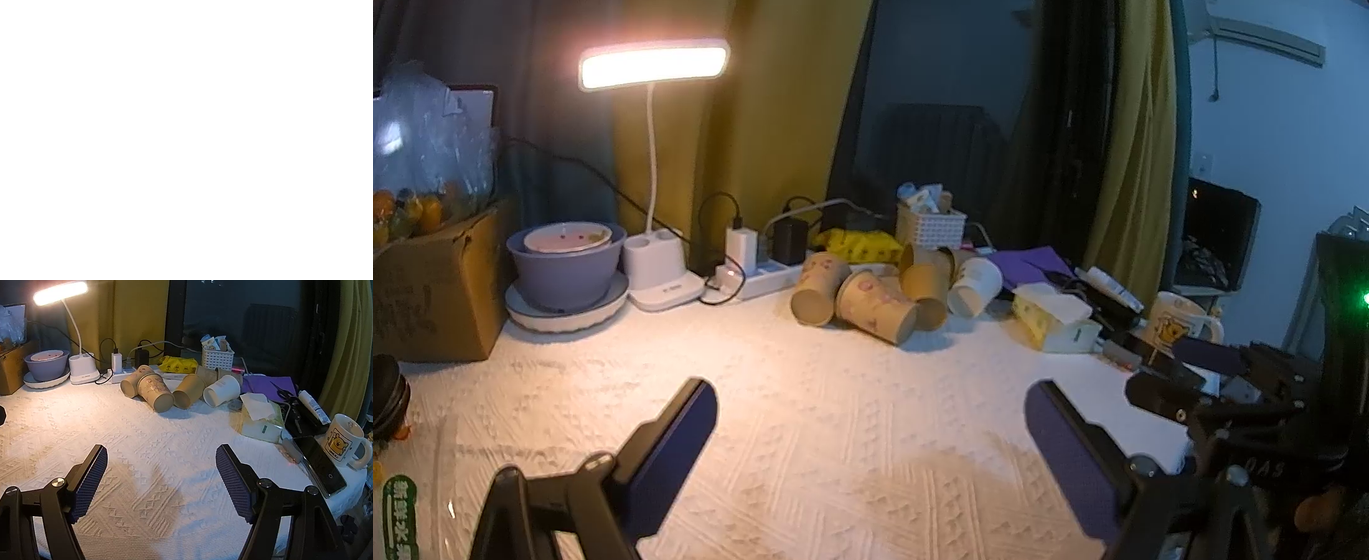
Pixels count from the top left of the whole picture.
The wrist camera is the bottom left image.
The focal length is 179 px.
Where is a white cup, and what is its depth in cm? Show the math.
Position in the image: (221, 389)
Edges: (217, 380), (225, 402)
Apparent size = √((225 - 217)² + (402 - 380)²) = 23 px
True size ≈ 5.9 cm
Depth = focal length × true size / apparent size = 179 × 5.9 / 23 = 45.9 cm
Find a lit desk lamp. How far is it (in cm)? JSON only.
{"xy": [60, 292], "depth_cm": 34.6}
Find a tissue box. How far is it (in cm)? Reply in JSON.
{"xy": [261, 422], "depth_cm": 30.9}
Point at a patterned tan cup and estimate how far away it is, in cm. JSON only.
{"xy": [156, 392], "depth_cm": 39.8}
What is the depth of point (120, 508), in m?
0.20
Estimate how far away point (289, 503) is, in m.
0.06
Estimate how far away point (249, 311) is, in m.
0.71
